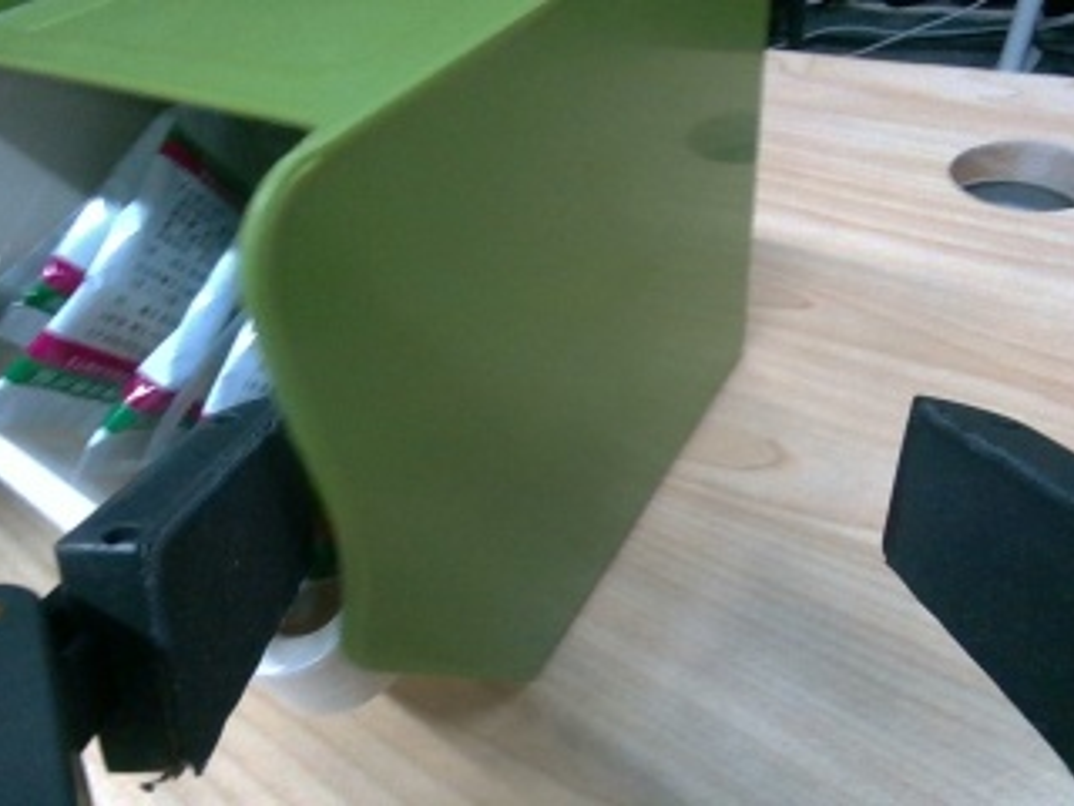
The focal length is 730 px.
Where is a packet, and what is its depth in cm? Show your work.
Position in the image: (58, 384)
Edge pixels: (10, 432), (215, 170)
Apparent span = √((215 - 10)² + (432 - 170)²) = 333 px
True span ≈ 7.1 cm
Depth = focal length × true span / apparent span = 730 × 7.1 / 333 = 15.6 cm
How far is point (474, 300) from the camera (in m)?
0.097
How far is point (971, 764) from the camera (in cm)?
13.6
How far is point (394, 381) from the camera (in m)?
0.087
